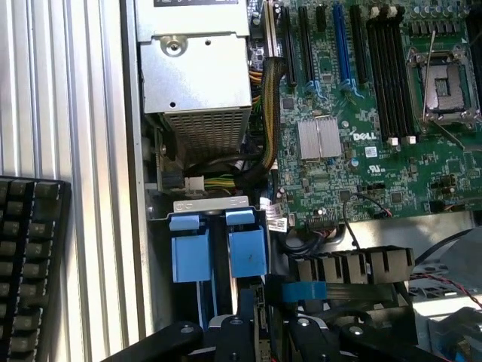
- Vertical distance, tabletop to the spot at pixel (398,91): 2 cm
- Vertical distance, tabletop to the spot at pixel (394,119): 2 cm
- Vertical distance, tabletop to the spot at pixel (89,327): 0 cm
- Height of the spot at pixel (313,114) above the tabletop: 2 cm
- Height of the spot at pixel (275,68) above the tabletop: 10 cm
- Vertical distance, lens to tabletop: 33 cm
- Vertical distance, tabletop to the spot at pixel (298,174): 2 cm
